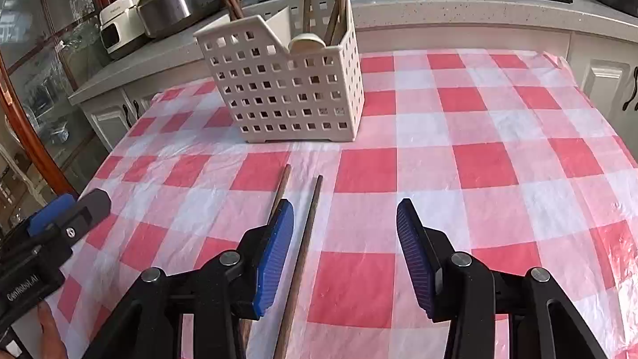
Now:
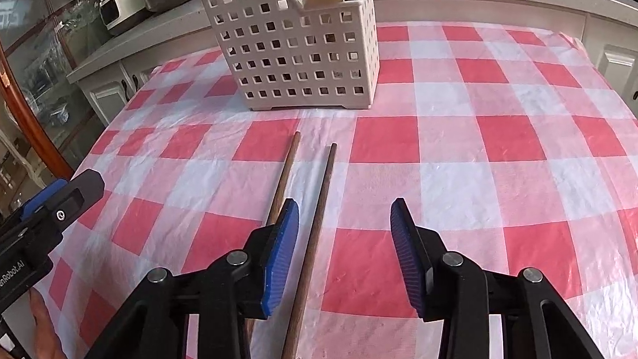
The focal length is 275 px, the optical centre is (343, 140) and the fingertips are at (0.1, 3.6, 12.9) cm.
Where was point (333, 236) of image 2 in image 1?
[318, 258]
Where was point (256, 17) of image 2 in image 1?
[248, 61]
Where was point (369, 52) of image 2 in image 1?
[352, 89]
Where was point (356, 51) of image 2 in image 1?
[339, 91]
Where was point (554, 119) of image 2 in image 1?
[530, 144]
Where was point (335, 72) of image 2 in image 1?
[320, 110]
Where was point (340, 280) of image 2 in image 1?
[324, 295]
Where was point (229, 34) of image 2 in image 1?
[224, 74]
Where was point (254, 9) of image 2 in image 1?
[246, 53]
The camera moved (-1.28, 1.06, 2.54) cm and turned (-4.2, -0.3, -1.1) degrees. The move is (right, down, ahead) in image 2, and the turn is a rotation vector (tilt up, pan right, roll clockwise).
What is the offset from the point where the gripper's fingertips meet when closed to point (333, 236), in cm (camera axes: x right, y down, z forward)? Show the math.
In image 1: (318, 258)
Lens distortion: too large to triangulate
Estimated depth ≈ 17.3 cm
Right of the camera ≈ -0.7 cm
Down from the camera ≈ 6.3 cm
Offset = (right, down, depth) - fingertips = (-0.7, 6.3, 17.3) - (0.1, 3.6, 12.9) = (-0.8, 2.7, 4.4) cm
Between the fingers? no
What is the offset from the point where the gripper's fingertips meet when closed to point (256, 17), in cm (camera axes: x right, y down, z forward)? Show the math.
In image 1: (248, 61)
Lens distortion: too large to triangulate
Estimated depth ≈ 21.2 cm
Right of the camera ≈ -7.5 cm
Down from the camera ≈ -10.6 cm
Offset = (right, down, depth) - fingertips = (-7.5, -10.6, 21.2) - (0.1, 3.6, 12.9) = (-7.6, -14.2, 8.3) cm
Between the fingers? no
